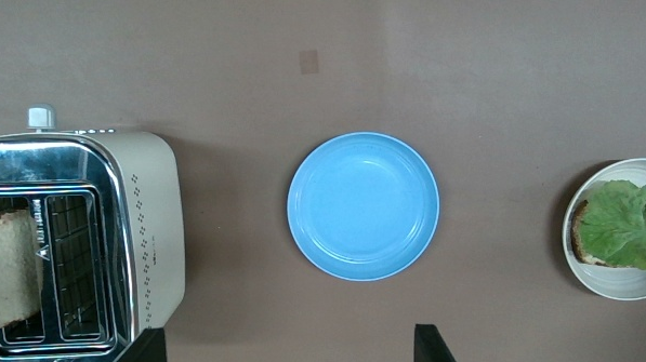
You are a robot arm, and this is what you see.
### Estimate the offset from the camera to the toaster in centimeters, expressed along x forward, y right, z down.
(37.3, -19.8, 1.1)

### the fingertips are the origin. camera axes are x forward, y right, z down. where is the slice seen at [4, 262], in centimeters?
(20.1, -26.6, 1.2)

